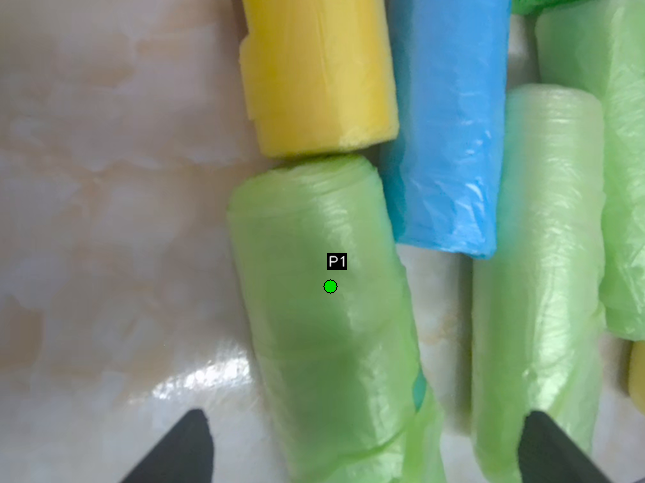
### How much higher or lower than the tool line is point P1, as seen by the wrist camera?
0.013 m up

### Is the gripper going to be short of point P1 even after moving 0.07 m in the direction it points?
No

